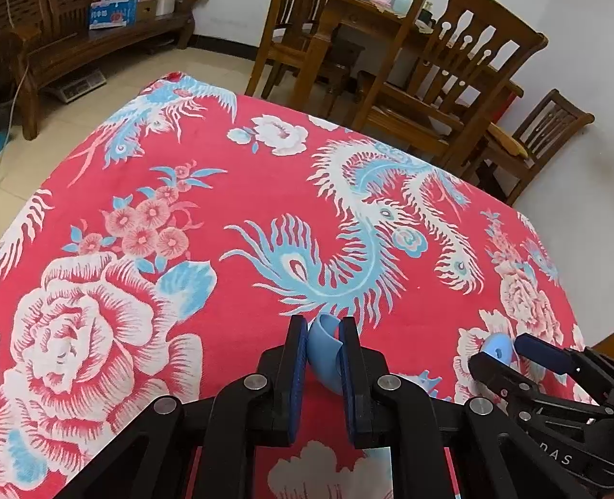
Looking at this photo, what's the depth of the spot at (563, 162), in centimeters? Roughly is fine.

The spot at (563, 162) sits about 113 centimeters away.

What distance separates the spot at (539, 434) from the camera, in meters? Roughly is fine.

The depth is 0.09 meters.

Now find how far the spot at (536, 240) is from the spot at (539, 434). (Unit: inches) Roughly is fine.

Looks like 15 inches.

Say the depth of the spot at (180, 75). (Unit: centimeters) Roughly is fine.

It's 30 centimeters away.

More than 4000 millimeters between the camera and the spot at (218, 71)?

No

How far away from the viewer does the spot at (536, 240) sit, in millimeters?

It's 357 millimeters away.

